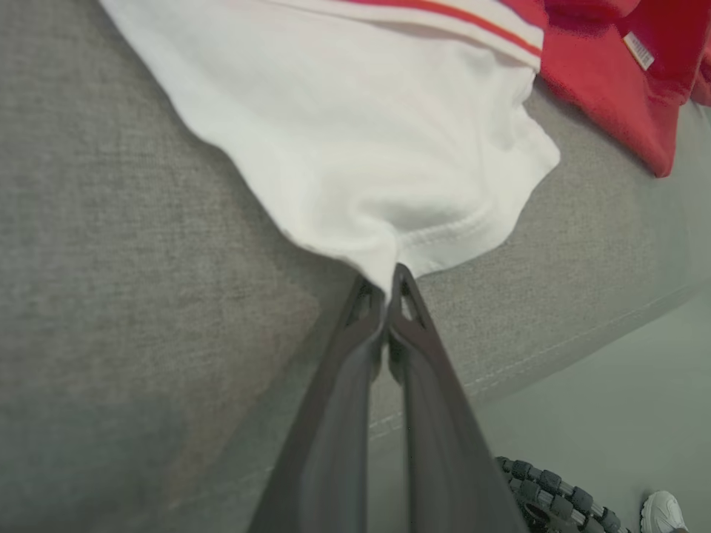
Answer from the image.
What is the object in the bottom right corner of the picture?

It looks like the toe of a light-coloured shoe.

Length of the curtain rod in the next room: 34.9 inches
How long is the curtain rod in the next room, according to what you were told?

The curtain rod in the next room is 34.9 inches long.

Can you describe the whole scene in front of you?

My gripper is pinching the edge of a white piece of fabric with a red stripe, above a grey cloth-covered surface. Some red fabric with a small white tag lies beyond it. Past the edge of the surface there is a pale floor, with a black knobbly wheel-like object and part of a light-coloured shoe.

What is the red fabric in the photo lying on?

The red fabric is lying on a grey, woven-looking cloth surface.

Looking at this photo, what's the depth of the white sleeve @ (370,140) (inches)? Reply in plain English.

The z-distance from the camera to the white sleeve @ (370,140) is 4.2 inches.

